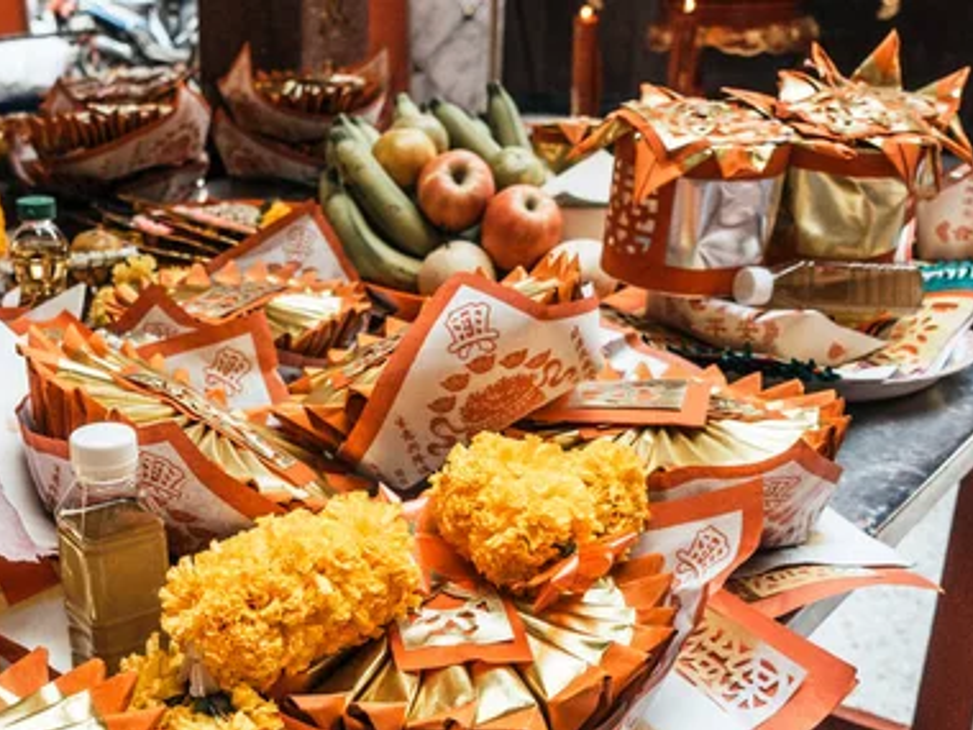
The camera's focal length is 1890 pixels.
Question: how far is the folded paper fan ornament at 167,408 from the marigold garland at 293,590 in real life
Measure in millimeters. Write numbers in words.
Answer: One hundred eighty-four millimetres.

Question: how far away is the folded paper fan ornament at 167,408 from the camera in this shot
Measure in millimeters. Write numbers in words.
Answer: One thousand forty-five millimetres.

Question: I want to know how far the gold pleated paper at 510,690 is from the camera. Measure in millimeters. Write numbers in words.
Answer: Nine hundred eleven millimetres.

